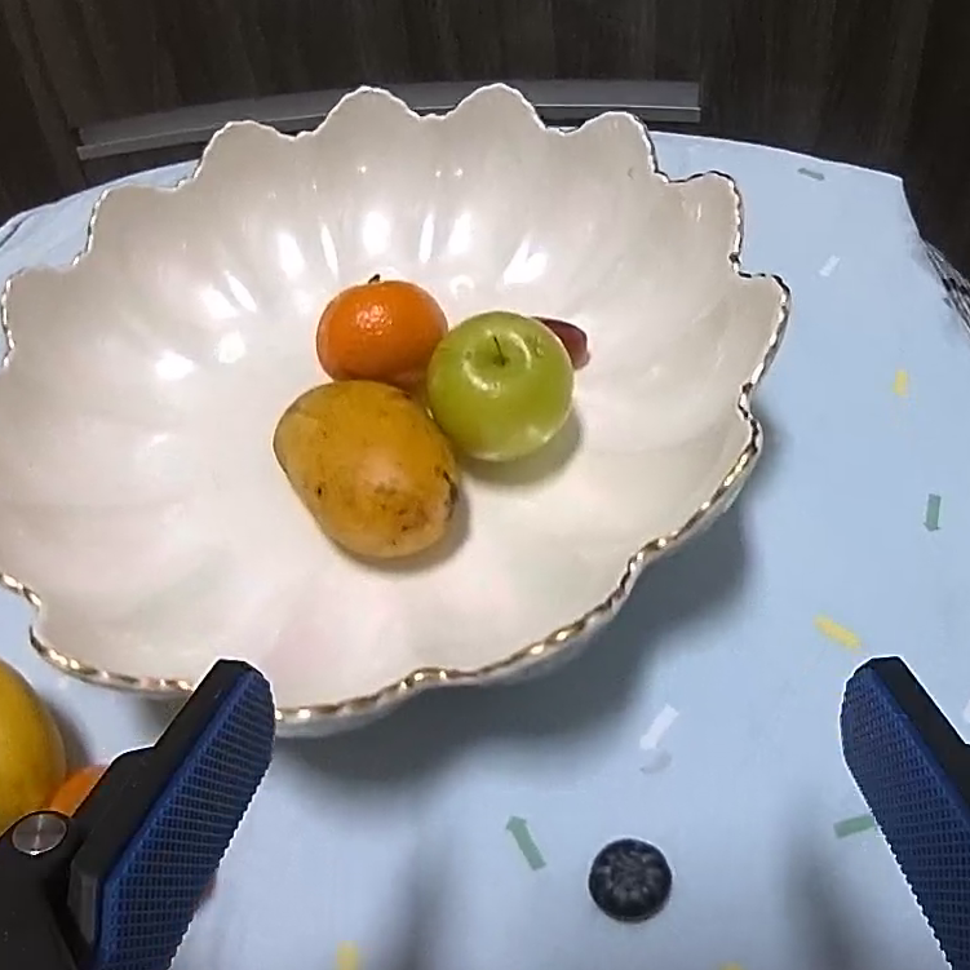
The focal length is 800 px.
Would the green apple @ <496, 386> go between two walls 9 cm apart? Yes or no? Yes
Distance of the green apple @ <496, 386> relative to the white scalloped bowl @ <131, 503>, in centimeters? Approximately 14.1 cm
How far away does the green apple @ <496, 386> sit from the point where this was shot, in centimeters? Approximately 24.2 cm
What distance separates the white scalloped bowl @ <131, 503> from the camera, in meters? Approximately 0.258 m
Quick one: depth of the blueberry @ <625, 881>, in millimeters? Approximately 176 mm
